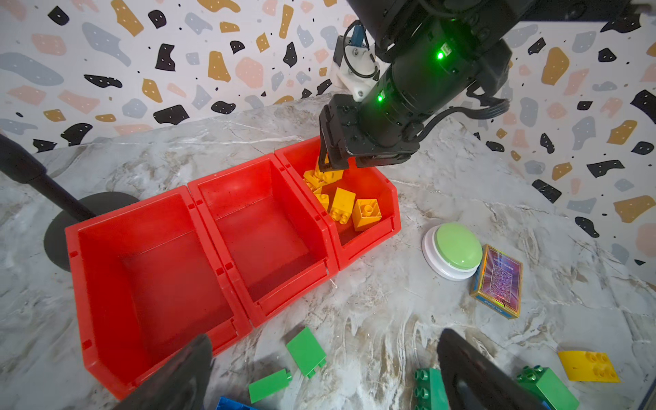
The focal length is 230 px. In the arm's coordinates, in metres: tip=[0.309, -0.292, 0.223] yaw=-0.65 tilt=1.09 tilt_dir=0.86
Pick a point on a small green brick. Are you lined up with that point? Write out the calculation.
Small green brick: at (276, 382)
Going straight down, the gripper lands at: (297, 377)
Error right in the picture ~ -0.023 m
Error up in the picture ~ -0.005 m
Picture right, in the arm's axes = (cos(yaw), sin(yaw)) = (cos(-0.65), sin(-0.65)) = (0.796, -0.605)
Picture up, in the arm's axes = (-sin(yaw), cos(yaw)) = (0.605, 0.796)
Move = error right * picture right + error up * picture up = -0.023 * (0.796, -0.605) + (-0.005) * (0.605, 0.796) = (-0.021, 0.010) m
Goal = tip + move = (0.309, -0.292) + (-0.021, 0.010) = (0.288, -0.282) m
Length of the move = sqrt((-0.021)**2 + 0.010**2) = 0.023 m
Lined up (within 0.02 m)? 0.023 >= 0.02, so no
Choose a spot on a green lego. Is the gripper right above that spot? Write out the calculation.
Green lego: at (304, 347)
Going straight down, the gripper lands at: (297, 377)
Error right in the picture ~ 0.005 m
Error up in the picture ~ 0.026 m
Picture right, in the arm's axes = (cos(yaw), sin(yaw)) = (cos(-0.65), sin(-0.65)) = (0.796, -0.605)
Picture up, in the arm's axes = (-sin(yaw), cos(yaw)) = (0.605, 0.796)
Move = error right * picture right + error up * picture up = 0.005 * (0.796, -0.605) + 0.026 * (0.605, 0.796) = (0.020, 0.018) m
Goal = tip + move = (0.309, -0.292) + (0.020, 0.018) = (0.329, -0.274) m
Length of the move = sqrt(0.020**2 + 0.018**2) = 0.027 m
Lined up (within 0.02 m)? 0.027 >= 0.02, so no
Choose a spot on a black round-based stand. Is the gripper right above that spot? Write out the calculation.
Black round-based stand: at (103, 202)
Going straight down, the gripper lands at: (297, 377)
Error right in the picture ~ -0.288 m
Error up in the picture ~ 0.194 m
Picture right, in the arm's axes = (cos(yaw), sin(yaw)) = (cos(-0.65), sin(-0.65)) = (0.796, -0.605)
Picture up, in the arm's axes = (-sin(yaw), cos(yaw)) = (0.605, 0.796)
Move = error right * picture right + error up * picture up = -0.288 * (0.796, -0.605) + 0.194 * (0.605, 0.796) = (-0.112, 0.329) m
Goal = tip + move = (0.309, -0.292) + (-0.112, 0.329) = (0.197, 0.037) m
Length of the move = sqrt((-0.112)**2 + 0.329**2) = 0.348 m
Lined up (within 0.02 m)? 0.348 >= 0.02, so no
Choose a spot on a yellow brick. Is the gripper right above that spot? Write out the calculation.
Yellow brick: at (367, 215)
Going straight down, the gripper lands at: (297, 377)
Error right in the picture ~ 0.092 m
Error up in the picture ~ 0.189 m
Picture right, in the arm's axes = (cos(yaw), sin(yaw)) = (cos(-0.65), sin(-0.65)) = (0.796, -0.605)
Picture up, in the arm's axes = (-sin(yaw), cos(yaw)) = (0.605, 0.796)
Move = error right * picture right + error up * picture up = 0.092 * (0.796, -0.605) + 0.189 * (0.605, 0.796) = (0.188, 0.095) m
Goal = tip + move = (0.309, -0.292) + (0.188, 0.095) = (0.497, -0.197) m
Length of the move = sqrt(0.188**2 + 0.095**2) = 0.211 m
Lined up (within 0.02 m)? 0.211 >= 0.02, so no
